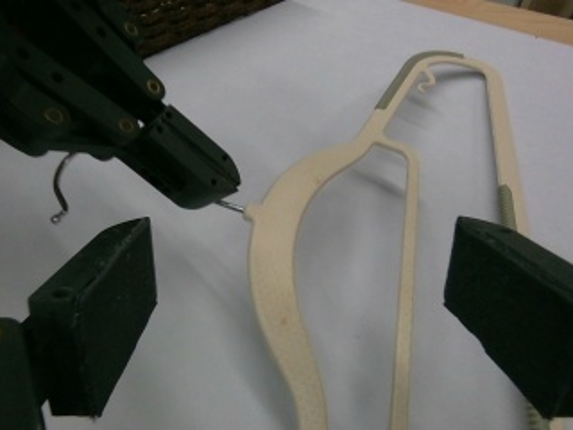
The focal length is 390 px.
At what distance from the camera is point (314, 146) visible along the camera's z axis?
255mm

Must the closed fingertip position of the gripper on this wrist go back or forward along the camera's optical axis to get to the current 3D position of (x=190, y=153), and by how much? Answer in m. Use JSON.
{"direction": "forward", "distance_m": 0.027}

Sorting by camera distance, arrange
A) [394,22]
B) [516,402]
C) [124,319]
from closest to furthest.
1. [124,319]
2. [516,402]
3. [394,22]

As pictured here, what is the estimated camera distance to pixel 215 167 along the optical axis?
149 millimetres

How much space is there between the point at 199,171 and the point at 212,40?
27.5cm

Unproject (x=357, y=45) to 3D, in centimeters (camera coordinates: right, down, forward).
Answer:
(6.1, -14.7, 34.0)

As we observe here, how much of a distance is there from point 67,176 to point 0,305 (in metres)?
0.095

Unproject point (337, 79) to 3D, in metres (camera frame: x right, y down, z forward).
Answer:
(0.039, -0.106, 0.307)

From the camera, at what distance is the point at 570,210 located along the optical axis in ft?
0.683

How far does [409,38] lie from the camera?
0.341 m

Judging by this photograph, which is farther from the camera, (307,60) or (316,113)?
(307,60)

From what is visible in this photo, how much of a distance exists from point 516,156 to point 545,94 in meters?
0.075

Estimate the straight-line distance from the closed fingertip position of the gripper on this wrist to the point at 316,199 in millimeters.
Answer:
112

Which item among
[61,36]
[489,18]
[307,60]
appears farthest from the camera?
[489,18]

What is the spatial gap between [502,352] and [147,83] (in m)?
0.132

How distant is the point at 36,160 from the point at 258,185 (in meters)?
0.164

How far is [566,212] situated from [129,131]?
0.214 m

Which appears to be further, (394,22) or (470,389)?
(394,22)

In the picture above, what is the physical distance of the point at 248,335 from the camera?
0.172 metres

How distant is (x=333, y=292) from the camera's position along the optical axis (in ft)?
0.604

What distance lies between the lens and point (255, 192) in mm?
231

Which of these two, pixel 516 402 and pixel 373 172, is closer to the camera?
pixel 516 402

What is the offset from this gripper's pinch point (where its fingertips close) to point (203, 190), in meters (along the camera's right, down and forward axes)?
(-0.034, -0.015, 0.031)

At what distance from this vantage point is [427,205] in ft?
0.708

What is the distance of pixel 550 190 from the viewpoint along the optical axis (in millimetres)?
217

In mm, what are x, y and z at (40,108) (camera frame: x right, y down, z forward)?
(-70, -30, 106)

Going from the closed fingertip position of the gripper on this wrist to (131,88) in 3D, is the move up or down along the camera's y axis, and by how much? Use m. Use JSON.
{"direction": "up", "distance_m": 0.051}
